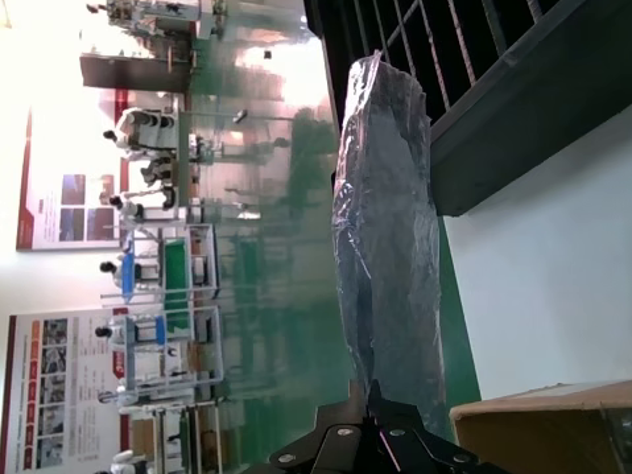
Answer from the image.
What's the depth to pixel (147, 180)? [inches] That's 181.9 in.
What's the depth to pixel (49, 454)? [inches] That's 244.1 in.
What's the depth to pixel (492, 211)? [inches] That's 22.5 in.
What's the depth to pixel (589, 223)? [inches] That's 17.7 in.
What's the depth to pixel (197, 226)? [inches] That's 254.0 in.
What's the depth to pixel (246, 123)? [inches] That's 198.6 in.
